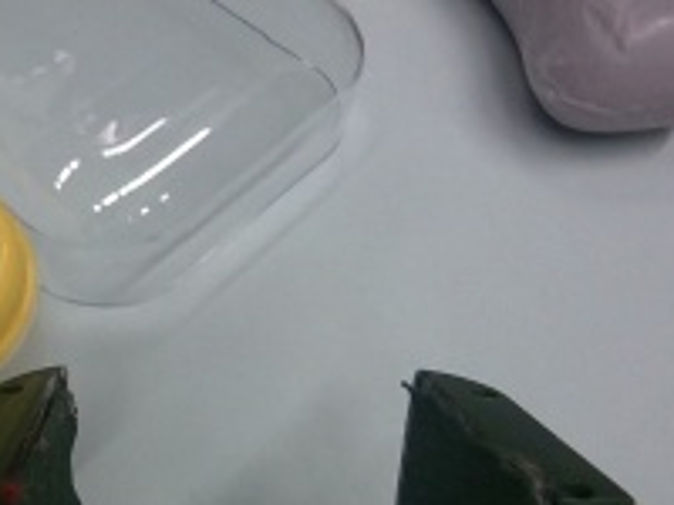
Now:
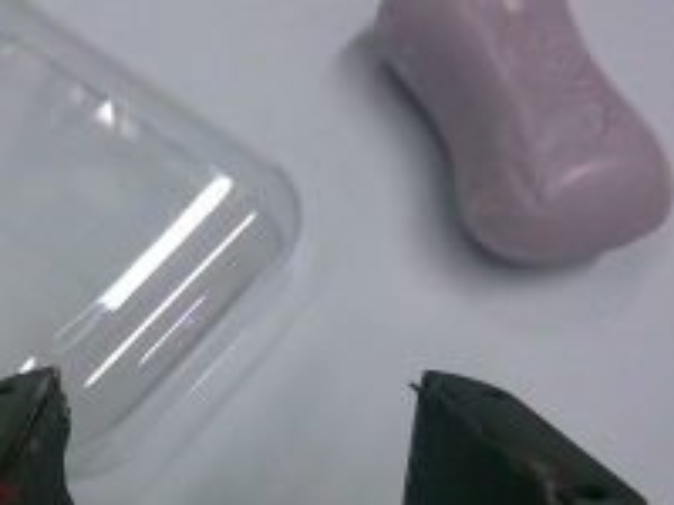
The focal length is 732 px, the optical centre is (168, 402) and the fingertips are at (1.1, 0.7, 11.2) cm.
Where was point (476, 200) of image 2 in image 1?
[547, 54]
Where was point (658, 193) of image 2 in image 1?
out of view
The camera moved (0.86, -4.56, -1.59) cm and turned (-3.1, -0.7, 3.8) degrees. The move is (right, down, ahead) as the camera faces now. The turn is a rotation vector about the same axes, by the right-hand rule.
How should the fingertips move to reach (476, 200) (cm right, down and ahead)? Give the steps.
Same point in image 1: (547, 54)
Lens distortion: small
Corrected for the turn = (547, 54) rotated by (3.1, 0.7, -3.8) degrees = (543, -24)
Parallax in y = -24 - 200 = -224 px
Pixels from centre = -24 - 402 = -426 px
Depth = (focal length * move down - pixels from centre * move ahead) / parallax = (732 * (-4.56) - (-426) * (-1.59)) / (-224) = (-3337.92 - 677.34) / (-224) = -4015.26 / (-224) = 17.9 cm
Right of the camera = (x - centre x) * depth / focal length = (476 - 168) * 17.9 / 732 = 7.5 cm
Down from the camera = (y - centre y) * depth / focal length = (200 - 402) * 17.9 / 732 = -4.9 cm
From the fingertips = (right, down, depth) - fingertips = (7.5, -4.9, 17.9) - (1.1, 0.7, 11.2) = (6.4, -5.6, 6.7) cm
Would the fingertips close on that exact spot? no
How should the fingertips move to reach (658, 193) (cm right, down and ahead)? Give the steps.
Same point in image 1: out of view, so can't triangulate
Depth ≈ 17.2 cm
Right of the camera ≈ 11.7 cm
Down from the camera ≈ -5.0 cm
From the fingertips = (right, down, depth) - fingertips = (11.7, -5.0, 17.2) - (1.1, 0.7, 11.2) = (10.6, -5.7, 6.0) cm
Would the fingertips close on that exact spot? no
